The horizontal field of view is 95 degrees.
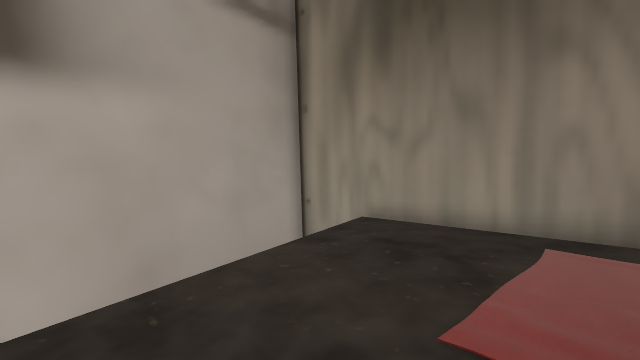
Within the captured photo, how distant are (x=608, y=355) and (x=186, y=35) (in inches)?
21.77

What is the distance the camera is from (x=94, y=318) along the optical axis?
0.701 feet

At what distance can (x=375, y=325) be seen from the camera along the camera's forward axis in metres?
0.20

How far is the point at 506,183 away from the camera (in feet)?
1.38

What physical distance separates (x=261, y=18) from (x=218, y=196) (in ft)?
1.13

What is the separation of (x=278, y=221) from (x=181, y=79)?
1.026ft

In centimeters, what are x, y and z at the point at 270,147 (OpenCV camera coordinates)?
(-9.8, -6.4, 58.6)

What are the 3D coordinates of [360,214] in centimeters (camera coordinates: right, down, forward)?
(7.8, 6.7, 57.2)

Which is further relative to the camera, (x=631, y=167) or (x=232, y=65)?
(x=232, y=65)

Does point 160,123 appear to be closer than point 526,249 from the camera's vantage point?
No

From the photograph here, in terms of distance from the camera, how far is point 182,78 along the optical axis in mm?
443

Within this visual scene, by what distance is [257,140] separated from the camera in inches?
22.03

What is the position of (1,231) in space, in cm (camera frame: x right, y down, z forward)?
(-32.3, 5.2, 30.1)

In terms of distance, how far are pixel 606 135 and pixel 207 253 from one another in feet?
1.86

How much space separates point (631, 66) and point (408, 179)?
29.4 cm

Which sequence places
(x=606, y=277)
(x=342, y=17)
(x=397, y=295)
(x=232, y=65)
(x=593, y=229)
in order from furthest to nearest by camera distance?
(x=342, y=17)
(x=232, y=65)
(x=593, y=229)
(x=606, y=277)
(x=397, y=295)

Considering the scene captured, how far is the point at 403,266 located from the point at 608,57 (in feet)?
1.14

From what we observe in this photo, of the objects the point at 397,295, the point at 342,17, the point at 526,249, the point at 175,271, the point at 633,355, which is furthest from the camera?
the point at 342,17

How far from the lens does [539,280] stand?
0.25 m

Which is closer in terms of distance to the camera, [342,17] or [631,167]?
[631,167]

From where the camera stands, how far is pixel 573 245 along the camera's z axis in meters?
0.35

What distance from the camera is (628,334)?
0.580 ft

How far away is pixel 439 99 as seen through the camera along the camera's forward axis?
1.531 ft
